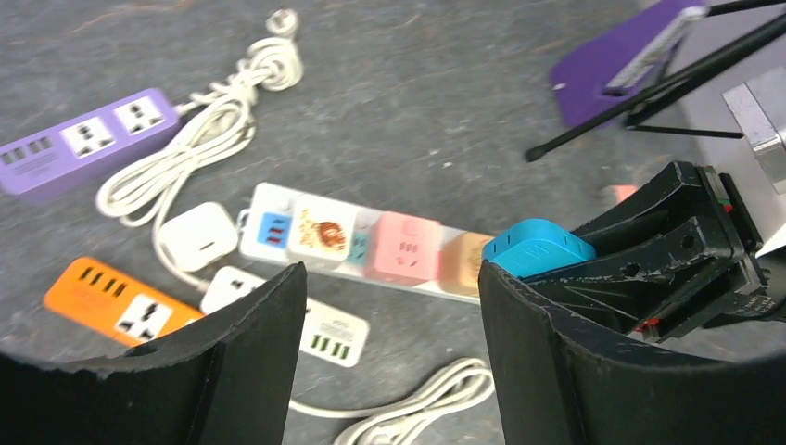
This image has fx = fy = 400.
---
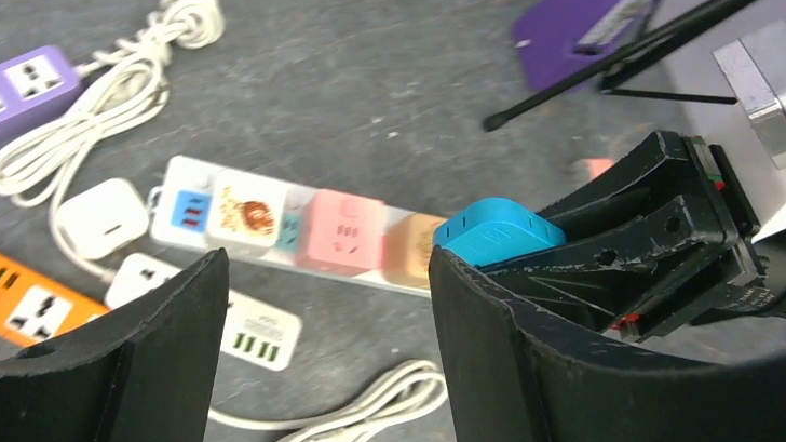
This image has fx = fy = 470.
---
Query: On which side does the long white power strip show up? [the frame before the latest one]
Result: left
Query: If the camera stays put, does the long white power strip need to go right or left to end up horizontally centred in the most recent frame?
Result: right
